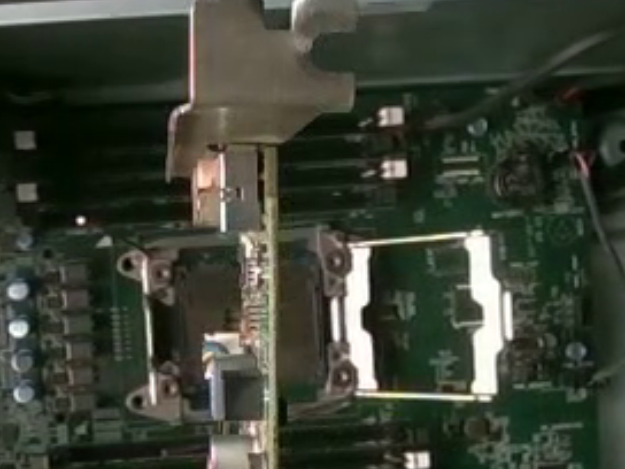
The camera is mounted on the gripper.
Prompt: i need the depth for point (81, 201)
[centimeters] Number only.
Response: 35.9

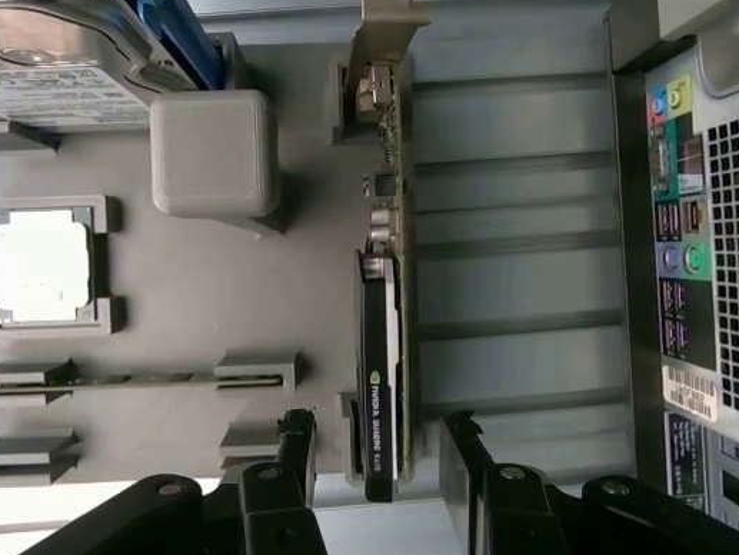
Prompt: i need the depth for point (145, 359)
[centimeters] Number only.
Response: 26.9

